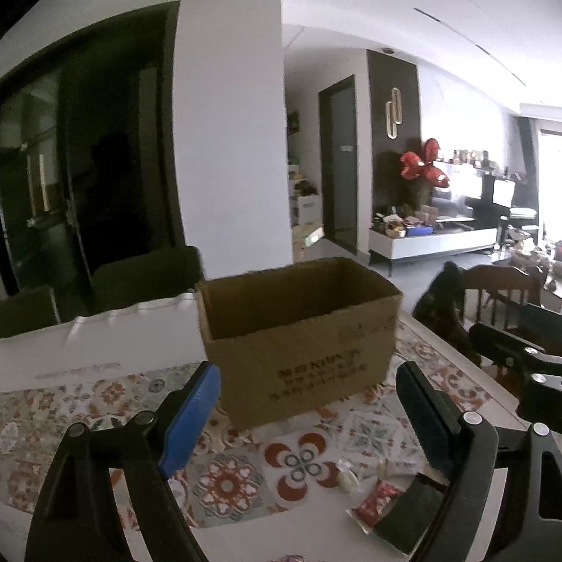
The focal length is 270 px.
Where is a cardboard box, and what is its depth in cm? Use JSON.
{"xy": [295, 338], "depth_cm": 26.0}
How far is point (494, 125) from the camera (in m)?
2.571
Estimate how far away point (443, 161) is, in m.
2.463
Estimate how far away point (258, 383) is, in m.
0.270
